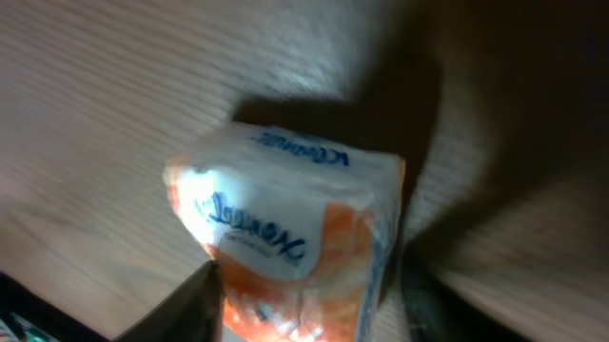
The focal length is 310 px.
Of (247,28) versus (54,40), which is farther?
(54,40)

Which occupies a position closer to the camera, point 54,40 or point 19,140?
point 54,40

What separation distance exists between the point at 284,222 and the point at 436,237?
1.88 inches

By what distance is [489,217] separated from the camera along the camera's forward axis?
0.077 meters

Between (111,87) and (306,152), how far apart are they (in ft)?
0.249

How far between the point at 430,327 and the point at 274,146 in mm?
53

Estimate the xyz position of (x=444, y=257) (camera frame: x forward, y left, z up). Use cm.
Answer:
(8.9, -4.2, -2.6)

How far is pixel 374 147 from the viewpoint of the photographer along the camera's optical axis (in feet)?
0.259

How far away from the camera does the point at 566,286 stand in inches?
3.13

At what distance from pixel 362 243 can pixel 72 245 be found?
21.2cm

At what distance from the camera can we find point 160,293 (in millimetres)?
185

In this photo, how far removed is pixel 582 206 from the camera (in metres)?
0.067

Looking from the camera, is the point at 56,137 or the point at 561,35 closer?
the point at 561,35

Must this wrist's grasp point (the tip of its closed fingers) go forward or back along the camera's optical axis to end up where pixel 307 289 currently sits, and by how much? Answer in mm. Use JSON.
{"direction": "back", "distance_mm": 25}

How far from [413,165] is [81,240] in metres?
0.203

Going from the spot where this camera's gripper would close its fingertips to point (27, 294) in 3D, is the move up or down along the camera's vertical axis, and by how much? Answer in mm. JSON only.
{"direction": "down", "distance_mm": 96}

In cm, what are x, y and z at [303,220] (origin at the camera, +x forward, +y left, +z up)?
(6.3, 0.0, -1.0)

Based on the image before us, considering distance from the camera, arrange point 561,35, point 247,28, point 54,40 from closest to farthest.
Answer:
point 561,35 → point 247,28 → point 54,40

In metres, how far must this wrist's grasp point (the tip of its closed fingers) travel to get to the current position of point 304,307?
0.022

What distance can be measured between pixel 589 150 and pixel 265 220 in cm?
6.7

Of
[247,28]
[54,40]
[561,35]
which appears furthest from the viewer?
[54,40]

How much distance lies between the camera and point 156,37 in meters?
0.086

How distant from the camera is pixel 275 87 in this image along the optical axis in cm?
8.0

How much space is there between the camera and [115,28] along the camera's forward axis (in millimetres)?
89

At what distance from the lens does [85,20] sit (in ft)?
0.302

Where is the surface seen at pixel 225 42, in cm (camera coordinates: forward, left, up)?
(7.8, 1.9, 3.3)

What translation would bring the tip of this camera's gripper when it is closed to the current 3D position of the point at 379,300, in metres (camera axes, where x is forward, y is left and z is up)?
(0.017, -0.028, -0.013)
